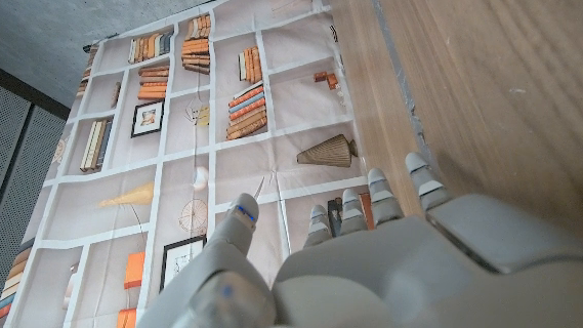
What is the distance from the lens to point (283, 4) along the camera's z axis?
2.395ft

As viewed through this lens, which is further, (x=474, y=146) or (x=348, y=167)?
(x=348, y=167)

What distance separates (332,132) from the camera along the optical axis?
510 mm

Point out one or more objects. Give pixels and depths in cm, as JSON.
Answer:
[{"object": "brown wooden tabletop", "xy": [489, 86], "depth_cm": 12.3}, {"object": "ribbed cone-shaped ornament", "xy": [329, 151], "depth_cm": 49.3}, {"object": "printed bookshelf backdrop", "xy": [203, 127], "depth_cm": 59.5}]

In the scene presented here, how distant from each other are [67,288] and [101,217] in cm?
13.8

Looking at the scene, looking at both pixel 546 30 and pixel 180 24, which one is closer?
pixel 546 30

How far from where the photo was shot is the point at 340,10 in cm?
52.8

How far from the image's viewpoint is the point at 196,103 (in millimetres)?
638

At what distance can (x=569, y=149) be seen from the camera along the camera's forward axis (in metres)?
0.085

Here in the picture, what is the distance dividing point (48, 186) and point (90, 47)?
0.510 meters

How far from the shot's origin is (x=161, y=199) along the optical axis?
0.529 m

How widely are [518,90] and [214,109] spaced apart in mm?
603

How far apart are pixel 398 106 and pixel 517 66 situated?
0.154 meters

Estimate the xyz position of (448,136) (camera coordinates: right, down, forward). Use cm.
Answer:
(11.9, -1.9, 16.6)

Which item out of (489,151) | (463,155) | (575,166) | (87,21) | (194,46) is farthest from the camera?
(87,21)

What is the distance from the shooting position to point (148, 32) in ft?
2.732

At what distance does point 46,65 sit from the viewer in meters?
1.097

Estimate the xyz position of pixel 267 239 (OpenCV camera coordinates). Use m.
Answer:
(-0.045, 0.136, 0.439)
